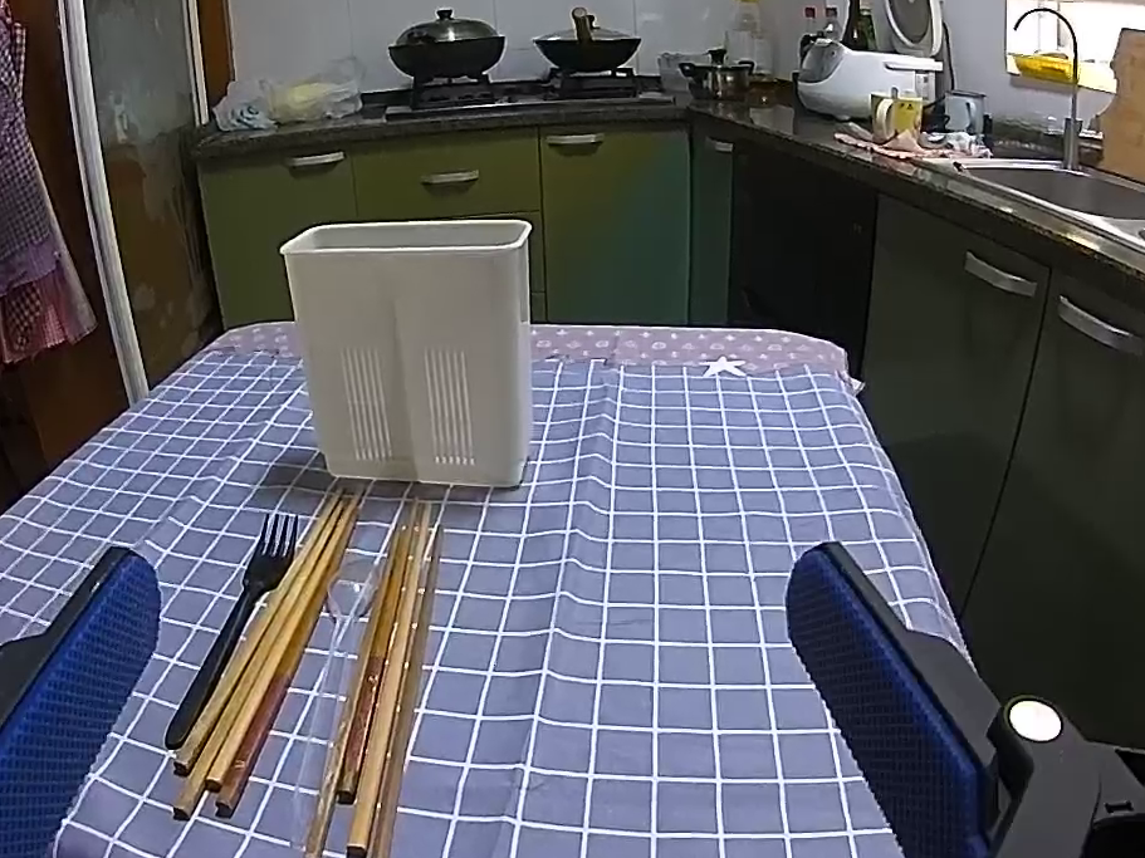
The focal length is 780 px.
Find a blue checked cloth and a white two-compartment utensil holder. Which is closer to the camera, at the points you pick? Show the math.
Blue checked cloth: at (660, 648), depth ≈ 34.2 cm
White two-compartment utensil holder: at (417, 353), depth ≈ 45.7 cm
Compare the depths: 34.2 < 45.7
Closer to the camera: blue checked cloth
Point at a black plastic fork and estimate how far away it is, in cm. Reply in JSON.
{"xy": [235, 629], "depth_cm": 37.1}
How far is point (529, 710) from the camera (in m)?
0.314
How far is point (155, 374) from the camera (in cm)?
158.8
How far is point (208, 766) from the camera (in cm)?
28.3
